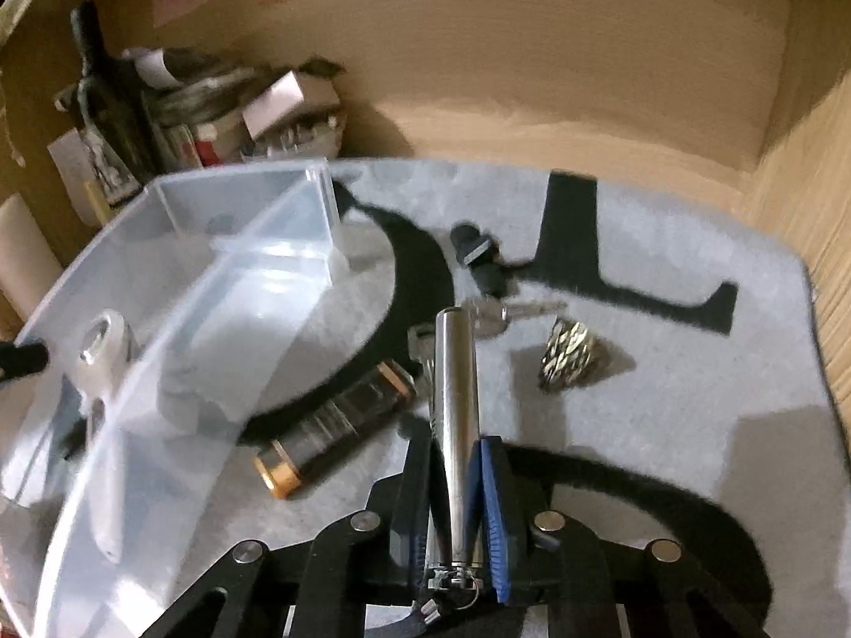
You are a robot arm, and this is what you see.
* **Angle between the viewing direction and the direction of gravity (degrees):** 42°
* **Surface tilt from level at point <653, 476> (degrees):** 0°
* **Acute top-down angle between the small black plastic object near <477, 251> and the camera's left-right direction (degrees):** 71°
